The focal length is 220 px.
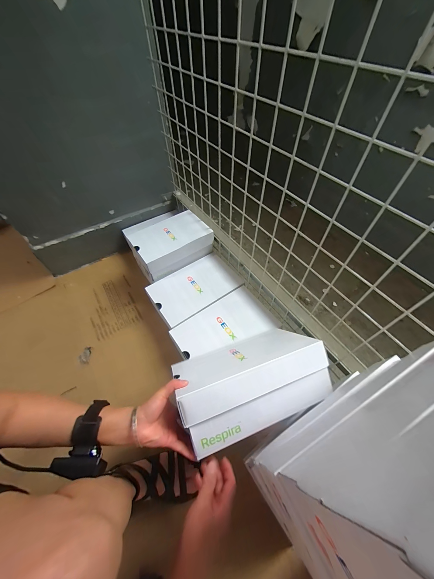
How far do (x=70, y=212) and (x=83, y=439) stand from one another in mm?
828

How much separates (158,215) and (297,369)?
0.883 m

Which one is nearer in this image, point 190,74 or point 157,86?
point 190,74

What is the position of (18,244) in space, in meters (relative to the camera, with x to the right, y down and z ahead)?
(-1.039, -0.238, 1.135)

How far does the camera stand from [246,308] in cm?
69.5

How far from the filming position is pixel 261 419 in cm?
38.9

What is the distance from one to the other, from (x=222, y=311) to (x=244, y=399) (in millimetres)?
340

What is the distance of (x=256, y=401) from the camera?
15.28 inches

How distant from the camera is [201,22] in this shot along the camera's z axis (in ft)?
1.407

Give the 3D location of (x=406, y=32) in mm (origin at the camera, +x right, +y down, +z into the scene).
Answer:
(594, -806, 679)

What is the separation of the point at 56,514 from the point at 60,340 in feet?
2.238

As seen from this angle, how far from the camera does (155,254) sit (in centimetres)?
71.8

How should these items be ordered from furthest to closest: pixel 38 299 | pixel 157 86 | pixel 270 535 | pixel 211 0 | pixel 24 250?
1. pixel 24 250
2. pixel 38 299
3. pixel 157 86
4. pixel 270 535
5. pixel 211 0

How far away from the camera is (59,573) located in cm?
15.8

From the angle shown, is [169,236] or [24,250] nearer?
[169,236]

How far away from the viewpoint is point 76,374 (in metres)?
0.715

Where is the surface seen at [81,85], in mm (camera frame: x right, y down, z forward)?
(-491, -738, 784)

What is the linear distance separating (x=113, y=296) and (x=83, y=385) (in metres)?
0.337

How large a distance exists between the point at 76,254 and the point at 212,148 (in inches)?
28.42

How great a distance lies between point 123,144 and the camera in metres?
0.795

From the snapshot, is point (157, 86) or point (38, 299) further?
point (38, 299)

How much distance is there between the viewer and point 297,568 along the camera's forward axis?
1.492ft

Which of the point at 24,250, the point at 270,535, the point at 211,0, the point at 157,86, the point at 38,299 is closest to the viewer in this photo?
the point at 211,0
